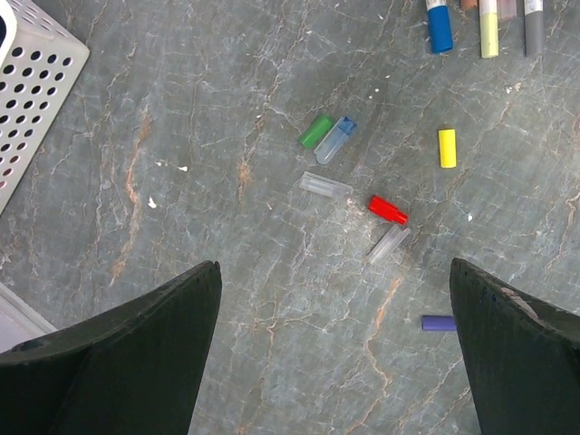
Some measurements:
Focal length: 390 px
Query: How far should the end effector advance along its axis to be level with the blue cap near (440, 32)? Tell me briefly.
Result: The gripper's remaining advance to be level with the blue cap near (440, 32) is 21.4 cm.
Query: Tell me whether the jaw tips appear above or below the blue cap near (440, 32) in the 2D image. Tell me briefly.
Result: The jaw tips appear below the blue cap near (440, 32) in the 2D image.
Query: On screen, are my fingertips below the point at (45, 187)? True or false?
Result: True.
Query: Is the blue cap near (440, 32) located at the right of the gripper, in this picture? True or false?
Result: True.
